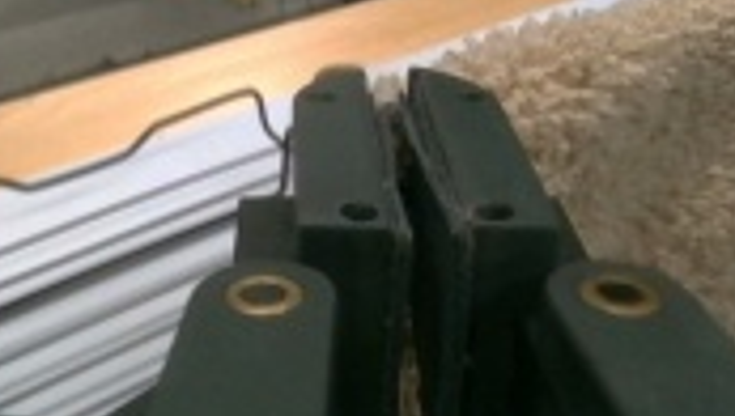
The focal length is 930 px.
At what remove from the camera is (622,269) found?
75 millimetres

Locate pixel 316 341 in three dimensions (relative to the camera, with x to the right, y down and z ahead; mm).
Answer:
(-4, 9, 67)

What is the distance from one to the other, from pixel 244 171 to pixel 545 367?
0.409 meters

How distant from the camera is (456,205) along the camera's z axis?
81mm

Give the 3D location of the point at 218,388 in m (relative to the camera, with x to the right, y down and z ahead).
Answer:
(-0.010, 0.012, 0.062)

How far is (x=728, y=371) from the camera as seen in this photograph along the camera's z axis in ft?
0.213

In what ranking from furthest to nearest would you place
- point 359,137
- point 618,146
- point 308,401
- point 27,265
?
point 27,265, point 618,146, point 359,137, point 308,401

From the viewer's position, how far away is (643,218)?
0.488 feet

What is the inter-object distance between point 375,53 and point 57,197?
0.255 meters

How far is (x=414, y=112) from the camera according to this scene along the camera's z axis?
0.098 m

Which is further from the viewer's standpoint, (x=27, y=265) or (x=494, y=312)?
(x=27, y=265)

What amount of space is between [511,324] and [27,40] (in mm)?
1720

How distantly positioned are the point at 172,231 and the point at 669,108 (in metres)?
0.322

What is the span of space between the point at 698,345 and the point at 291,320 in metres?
0.029

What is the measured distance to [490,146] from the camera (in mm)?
90

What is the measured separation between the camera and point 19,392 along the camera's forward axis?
354 millimetres

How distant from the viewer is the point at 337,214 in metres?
0.079

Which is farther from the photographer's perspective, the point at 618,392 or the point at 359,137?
the point at 359,137

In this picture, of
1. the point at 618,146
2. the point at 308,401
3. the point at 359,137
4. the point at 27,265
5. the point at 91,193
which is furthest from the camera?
the point at 91,193

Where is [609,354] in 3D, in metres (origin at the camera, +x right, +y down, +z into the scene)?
(0.016, 0.010, 0.066)

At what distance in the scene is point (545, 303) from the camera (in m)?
0.073

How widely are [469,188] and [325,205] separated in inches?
0.51

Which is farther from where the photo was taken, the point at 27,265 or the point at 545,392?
the point at 27,265
